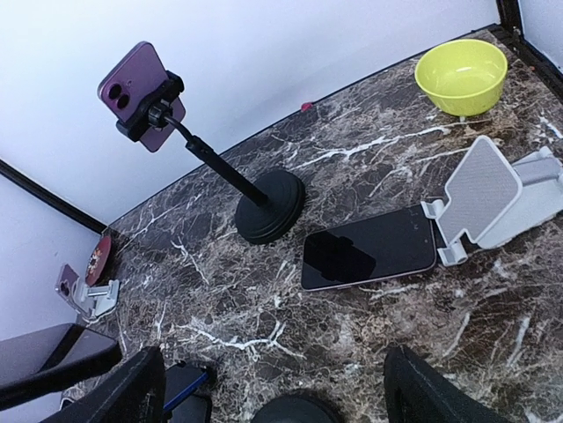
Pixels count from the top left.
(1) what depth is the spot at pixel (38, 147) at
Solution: roughly 61.7 cm
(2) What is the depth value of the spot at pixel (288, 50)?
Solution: roughly 44.1 cm
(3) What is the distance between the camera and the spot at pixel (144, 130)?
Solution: roughly 29.5 cm
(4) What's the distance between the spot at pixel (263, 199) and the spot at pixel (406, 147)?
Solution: roughly 19.6 cm
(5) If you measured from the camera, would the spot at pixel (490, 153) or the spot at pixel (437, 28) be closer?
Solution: the spot at pixel (490, 153)
